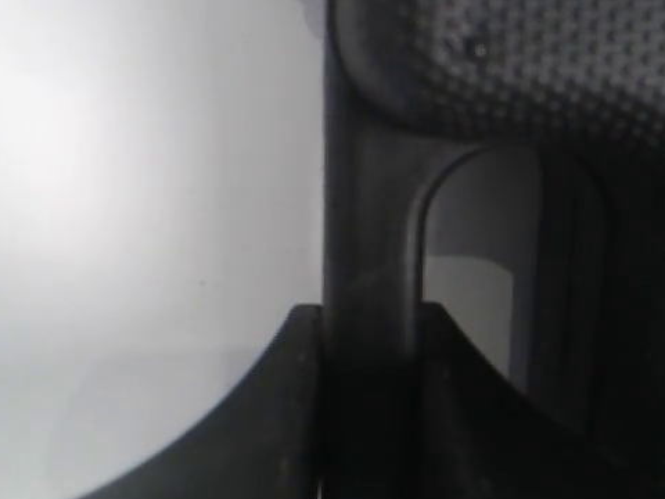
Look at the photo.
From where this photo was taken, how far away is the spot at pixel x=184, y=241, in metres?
roughly 0.150 m

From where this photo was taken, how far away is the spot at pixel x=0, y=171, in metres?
roughly 0.143 m

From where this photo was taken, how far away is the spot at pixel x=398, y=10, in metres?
roughly 0.078 m

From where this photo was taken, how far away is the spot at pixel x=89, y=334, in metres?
roughly 0.156 m

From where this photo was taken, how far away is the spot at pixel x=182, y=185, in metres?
roughly 0.146 m

